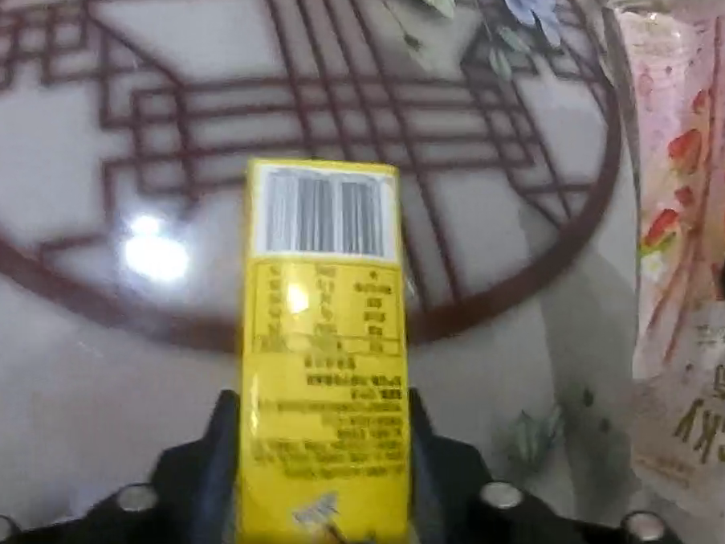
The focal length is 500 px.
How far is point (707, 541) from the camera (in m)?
0.176
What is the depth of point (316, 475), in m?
0.093
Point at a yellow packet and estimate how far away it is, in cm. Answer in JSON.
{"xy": [322, 537], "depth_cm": 8.9}
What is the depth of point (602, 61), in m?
0.272
